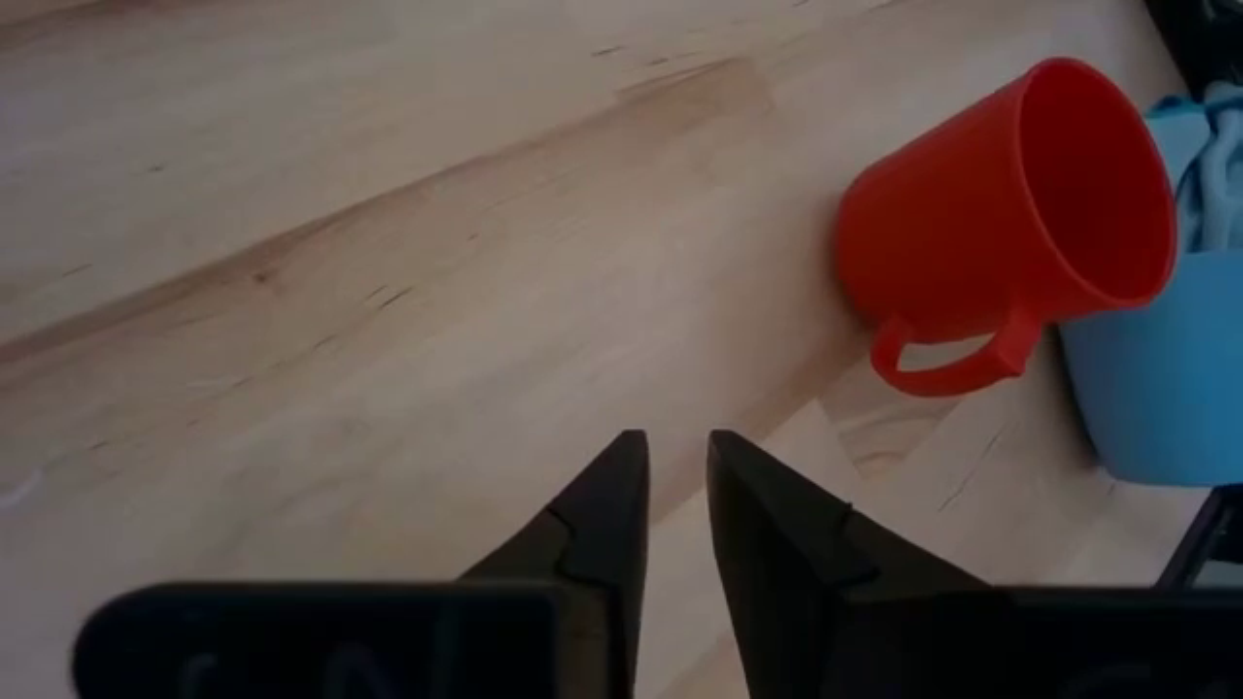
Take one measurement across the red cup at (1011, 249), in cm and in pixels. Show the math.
Physical size ≈ 8.0 cm
Endpoints: (940, 124), (1053, 322)
Size in the image = sqrt((1053 - 940)^2 + (322 - 124)^2) = 228 px
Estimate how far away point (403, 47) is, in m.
0.211
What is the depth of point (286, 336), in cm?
18.1
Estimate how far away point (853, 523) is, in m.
0.071
